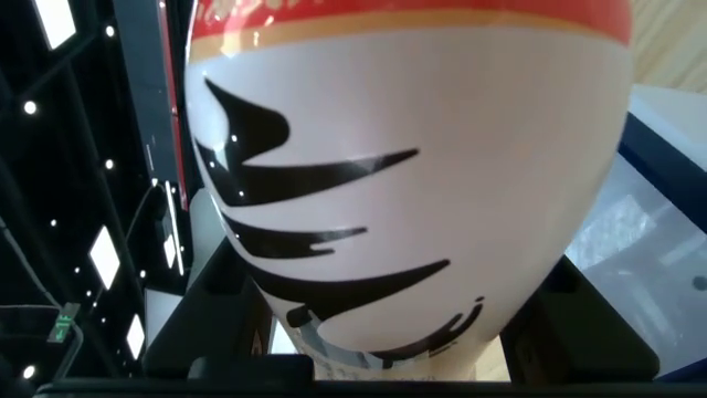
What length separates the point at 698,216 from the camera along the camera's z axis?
3.69 inches

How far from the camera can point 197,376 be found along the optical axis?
6.2cm

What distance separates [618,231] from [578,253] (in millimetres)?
18

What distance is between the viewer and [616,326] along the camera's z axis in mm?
70

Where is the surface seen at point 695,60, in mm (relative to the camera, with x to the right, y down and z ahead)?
(153, -63, 160)

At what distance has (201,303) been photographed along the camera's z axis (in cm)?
7.7

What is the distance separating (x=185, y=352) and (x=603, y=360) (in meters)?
0.075

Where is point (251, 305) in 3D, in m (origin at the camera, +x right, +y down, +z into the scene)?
(-0.021, 0.023, 0.078)

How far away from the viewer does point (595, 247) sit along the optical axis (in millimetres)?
124

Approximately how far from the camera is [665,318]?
0.103m

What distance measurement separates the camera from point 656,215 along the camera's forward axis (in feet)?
0.343

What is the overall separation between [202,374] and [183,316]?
1.6cm

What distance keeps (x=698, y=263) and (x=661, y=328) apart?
2.2 centimetres

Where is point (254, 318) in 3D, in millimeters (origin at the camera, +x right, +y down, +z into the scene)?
(-21, 26, 79)

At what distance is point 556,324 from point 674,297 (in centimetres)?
5.8

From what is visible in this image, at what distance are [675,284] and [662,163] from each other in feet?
0.112

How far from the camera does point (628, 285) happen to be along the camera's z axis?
0.370 feet

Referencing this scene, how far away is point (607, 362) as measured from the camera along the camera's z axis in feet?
0.210
